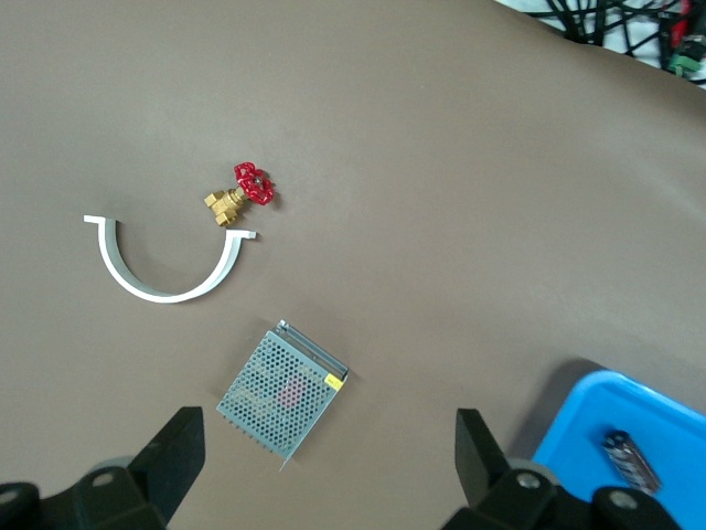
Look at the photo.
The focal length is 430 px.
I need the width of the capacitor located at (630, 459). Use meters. 0.030 m
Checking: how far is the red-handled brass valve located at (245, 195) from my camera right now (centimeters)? 46.6 cm
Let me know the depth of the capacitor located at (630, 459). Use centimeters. 44.6 cm
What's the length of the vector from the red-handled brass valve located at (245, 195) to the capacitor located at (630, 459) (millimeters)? 497 mm
